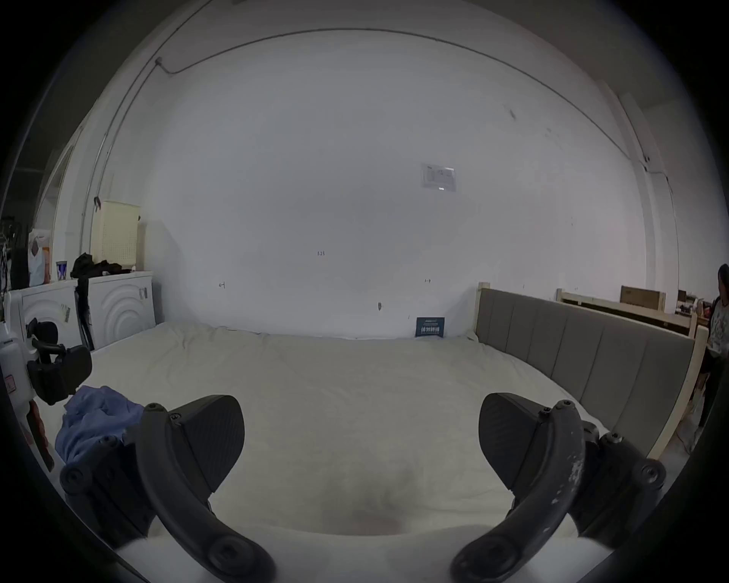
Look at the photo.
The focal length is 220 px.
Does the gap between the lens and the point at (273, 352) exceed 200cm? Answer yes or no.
no

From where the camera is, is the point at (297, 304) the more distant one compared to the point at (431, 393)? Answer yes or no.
yes

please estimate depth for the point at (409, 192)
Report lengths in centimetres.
approximately 115.9cm

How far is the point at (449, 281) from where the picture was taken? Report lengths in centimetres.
approximately 122.6cm

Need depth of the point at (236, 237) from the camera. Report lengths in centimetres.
approximately 113.6cm

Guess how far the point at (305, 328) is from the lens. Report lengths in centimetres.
approximately 121.0cm

